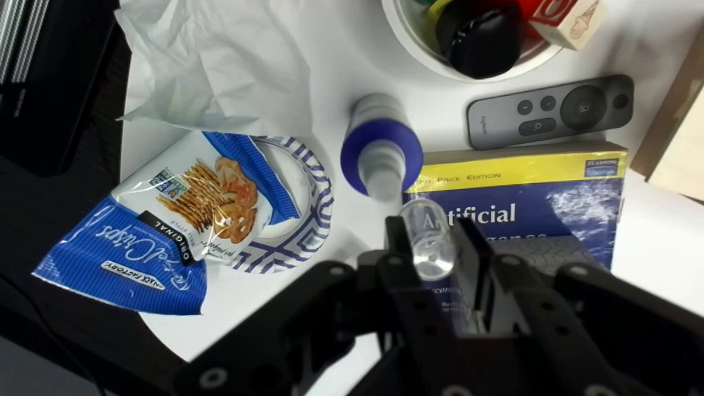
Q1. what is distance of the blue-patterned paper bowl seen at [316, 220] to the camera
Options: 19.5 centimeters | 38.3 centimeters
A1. 38.3 centimeters

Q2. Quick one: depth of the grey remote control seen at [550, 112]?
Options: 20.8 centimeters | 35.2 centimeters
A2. 35.2 centimeters

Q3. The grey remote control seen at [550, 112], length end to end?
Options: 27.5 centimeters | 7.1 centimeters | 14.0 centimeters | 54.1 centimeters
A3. 14.0 centimeters

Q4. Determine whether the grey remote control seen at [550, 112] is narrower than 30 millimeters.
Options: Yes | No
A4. No

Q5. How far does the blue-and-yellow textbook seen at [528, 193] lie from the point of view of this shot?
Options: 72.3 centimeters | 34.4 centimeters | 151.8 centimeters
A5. 34.4 centimeters

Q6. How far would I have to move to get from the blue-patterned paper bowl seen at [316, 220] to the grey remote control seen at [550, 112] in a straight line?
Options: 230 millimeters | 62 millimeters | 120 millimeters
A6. 230 millimeters

